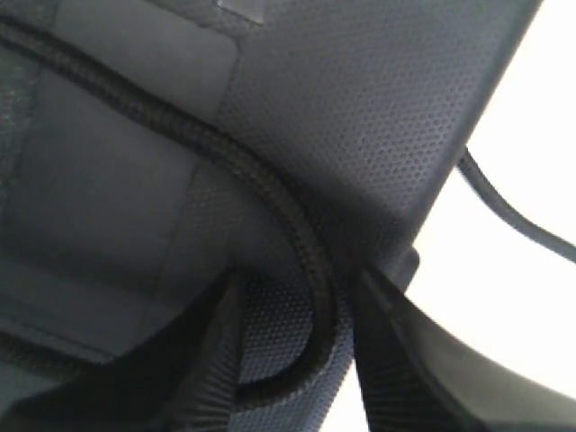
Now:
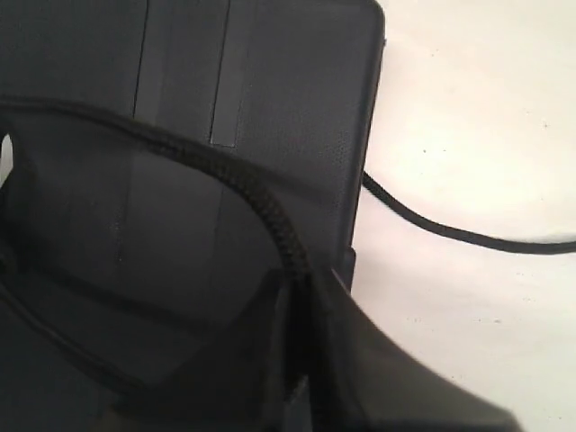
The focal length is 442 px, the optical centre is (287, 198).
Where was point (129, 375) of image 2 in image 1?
[18, 365]
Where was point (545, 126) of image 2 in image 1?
out of view
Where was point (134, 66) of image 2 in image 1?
out of view
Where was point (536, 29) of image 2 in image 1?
out of view
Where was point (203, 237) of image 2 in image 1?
[174, 183]
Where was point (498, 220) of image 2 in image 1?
out of view
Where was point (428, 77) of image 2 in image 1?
out of view
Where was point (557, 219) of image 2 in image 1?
out of view
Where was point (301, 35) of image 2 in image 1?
out of view
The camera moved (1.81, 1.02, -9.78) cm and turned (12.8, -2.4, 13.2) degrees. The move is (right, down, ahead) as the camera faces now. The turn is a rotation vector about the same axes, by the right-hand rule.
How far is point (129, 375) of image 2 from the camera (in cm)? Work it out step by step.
In image 1: (18, 365)
Lens distortion: small
Without the rotation = (18, 365) rotated by (-12.8, 2.4, -13.2) degrees = (70, 549)
Parallax in y = 549 - 375 = 174 px
Pixels from centre = 549 - 198 = 351 px
Depth = (focal length · move down - pixels from centre · move ahead) / parallax = (442 · 1.02 - 351 · (-9.78)) / 174 = (450.84 - (-3432.78)) / 174 = 3883.62 / 174 = 22.3 cm
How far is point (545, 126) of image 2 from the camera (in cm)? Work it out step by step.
In image 1: out of view, so can't triangulate
Depth by eye ≈ 26.9 cm
